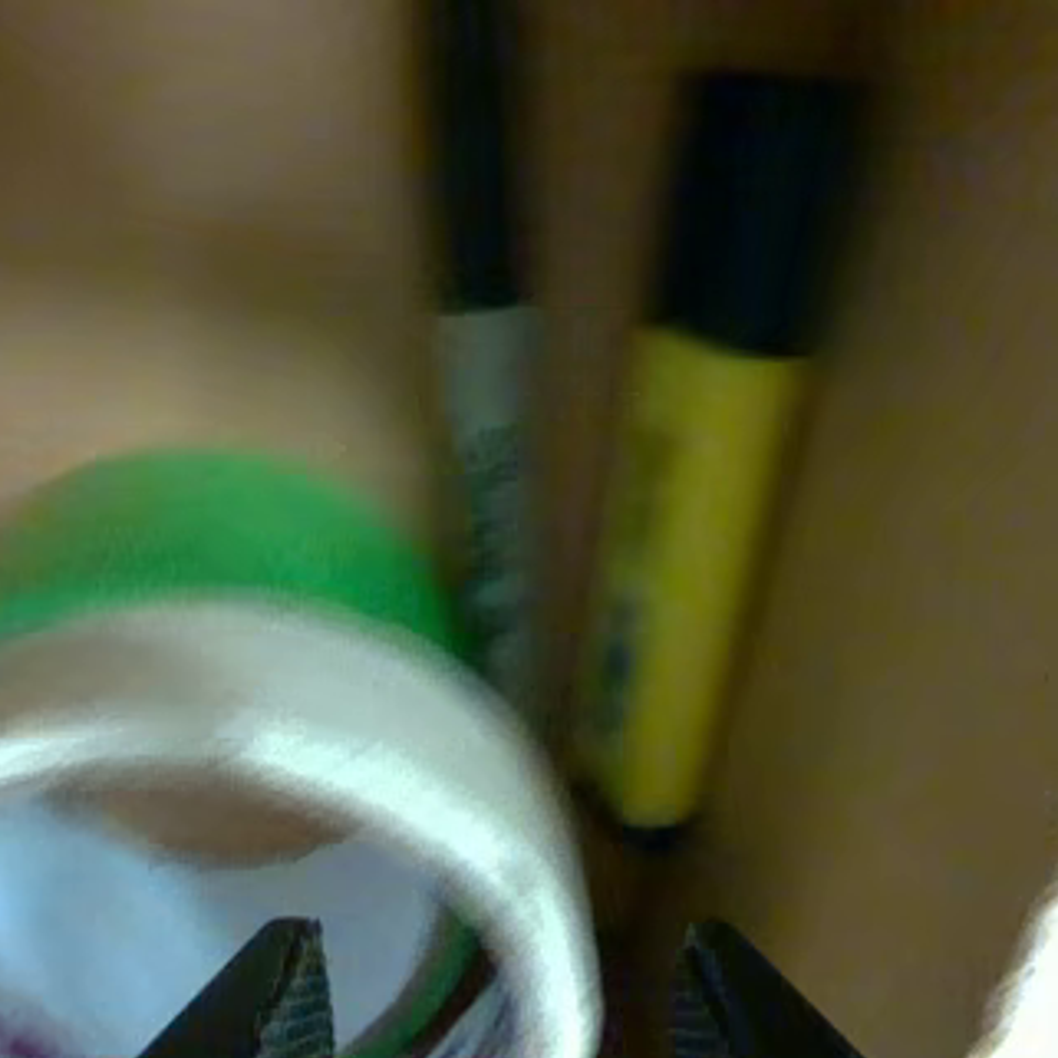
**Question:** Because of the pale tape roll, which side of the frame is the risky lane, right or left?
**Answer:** left

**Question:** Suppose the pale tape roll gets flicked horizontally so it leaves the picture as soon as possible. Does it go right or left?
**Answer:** left

